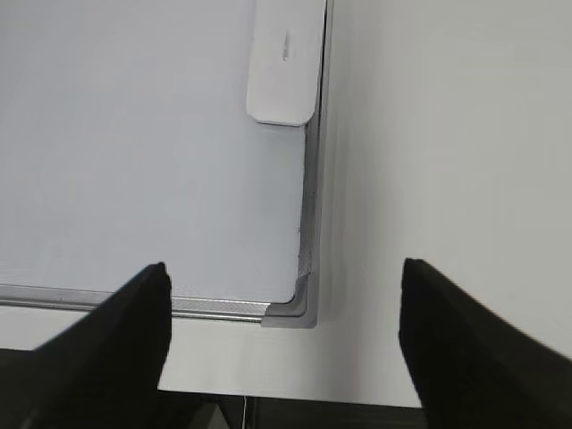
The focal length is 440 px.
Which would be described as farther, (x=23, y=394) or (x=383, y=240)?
(x=383, y=240)

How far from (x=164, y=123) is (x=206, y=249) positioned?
0.125 m

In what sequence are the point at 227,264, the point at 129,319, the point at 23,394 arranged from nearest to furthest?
the point at 23,394 → the point at 129,319 → the point at 227,264

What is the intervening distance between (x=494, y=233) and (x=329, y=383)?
20.5 centimetres

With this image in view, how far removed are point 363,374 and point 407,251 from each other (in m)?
0.118

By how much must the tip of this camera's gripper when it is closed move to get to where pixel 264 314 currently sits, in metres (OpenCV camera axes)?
(-0.020, 0.077, 0.268)

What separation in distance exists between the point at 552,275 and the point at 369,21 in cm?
29.4

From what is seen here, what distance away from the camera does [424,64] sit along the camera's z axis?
42.4cm

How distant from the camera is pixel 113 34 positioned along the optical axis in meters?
0.420

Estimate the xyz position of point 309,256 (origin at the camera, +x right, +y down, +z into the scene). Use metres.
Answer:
(0.020, 0.053, 0.398)

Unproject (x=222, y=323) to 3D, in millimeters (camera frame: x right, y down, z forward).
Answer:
(-59, 114, 400)

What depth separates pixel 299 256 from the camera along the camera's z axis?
0.401m

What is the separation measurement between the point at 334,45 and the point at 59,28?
263 millimetres

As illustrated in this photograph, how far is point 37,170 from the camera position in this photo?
0.408 metres

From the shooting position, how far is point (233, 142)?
0.411 metres

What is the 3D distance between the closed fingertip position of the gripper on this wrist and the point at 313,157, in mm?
296

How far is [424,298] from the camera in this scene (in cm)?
10.3

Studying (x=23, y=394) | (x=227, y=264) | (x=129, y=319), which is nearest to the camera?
(x=23, y=394)

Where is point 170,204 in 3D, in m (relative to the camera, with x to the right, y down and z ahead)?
(-0.109, 0.005, 0.406)

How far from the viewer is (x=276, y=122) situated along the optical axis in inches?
16.10

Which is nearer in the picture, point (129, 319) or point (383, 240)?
point (129, 319)

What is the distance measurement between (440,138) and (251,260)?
21.1 centimetres

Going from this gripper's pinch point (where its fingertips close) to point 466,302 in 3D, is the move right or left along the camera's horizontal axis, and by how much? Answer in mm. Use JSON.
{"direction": "right", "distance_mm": 40}

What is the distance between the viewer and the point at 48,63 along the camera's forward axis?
0.417 meters

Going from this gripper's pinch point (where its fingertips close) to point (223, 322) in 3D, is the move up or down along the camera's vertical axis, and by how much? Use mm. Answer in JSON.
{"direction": "down", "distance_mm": 87}

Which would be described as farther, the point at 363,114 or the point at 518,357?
the point at 363,114

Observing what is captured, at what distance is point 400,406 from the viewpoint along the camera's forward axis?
39.5 cm
